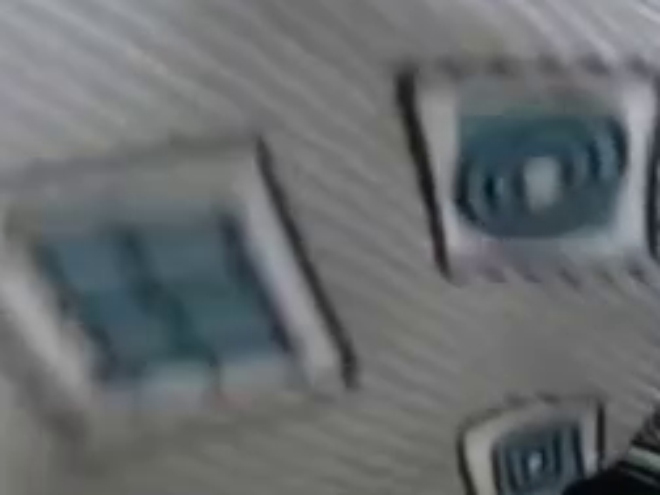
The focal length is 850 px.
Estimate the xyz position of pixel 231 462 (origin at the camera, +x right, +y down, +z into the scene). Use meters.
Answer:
(-0.008, 0.018, 0.069)

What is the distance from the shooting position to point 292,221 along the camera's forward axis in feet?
0.21

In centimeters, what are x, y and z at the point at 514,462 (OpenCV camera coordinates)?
(1.7, 2.0, 7.8)

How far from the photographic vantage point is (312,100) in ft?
0.21

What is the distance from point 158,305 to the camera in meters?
0.06

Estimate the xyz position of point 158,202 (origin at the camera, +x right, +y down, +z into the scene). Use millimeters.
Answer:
(-13, -3, 62)

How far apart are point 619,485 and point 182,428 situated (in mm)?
52

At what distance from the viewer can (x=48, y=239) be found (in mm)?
61

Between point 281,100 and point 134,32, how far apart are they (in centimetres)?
1.1

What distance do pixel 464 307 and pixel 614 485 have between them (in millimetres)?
36

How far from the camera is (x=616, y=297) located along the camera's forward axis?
78mm

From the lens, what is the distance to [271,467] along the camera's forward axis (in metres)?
0.07

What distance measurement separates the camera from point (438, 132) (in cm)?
6.7

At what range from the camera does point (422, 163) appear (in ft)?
0.22

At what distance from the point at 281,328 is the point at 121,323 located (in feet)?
0.04

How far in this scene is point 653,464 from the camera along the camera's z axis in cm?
9.7
